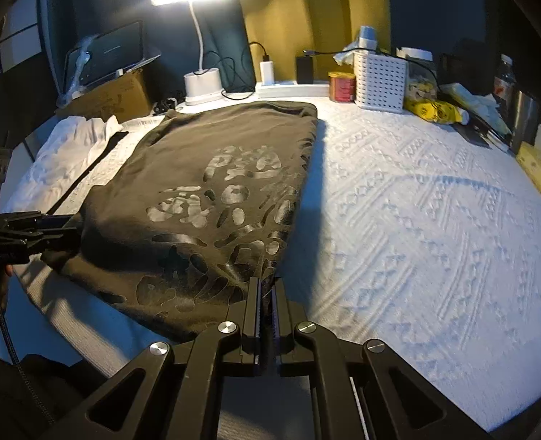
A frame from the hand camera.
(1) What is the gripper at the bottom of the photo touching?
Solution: The dark brown cloth
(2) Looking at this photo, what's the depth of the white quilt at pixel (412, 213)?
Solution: 17.3 centimeters.
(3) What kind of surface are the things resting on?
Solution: They are on a flat surface covered with a pale, quilted-looking cloth.
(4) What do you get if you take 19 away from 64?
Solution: Taking 19 away from 64 leaves 45.
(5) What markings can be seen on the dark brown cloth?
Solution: It has clusters of rounded, leaf-like shapes, some of them shiny.
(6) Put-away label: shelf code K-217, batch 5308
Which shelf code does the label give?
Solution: K-217
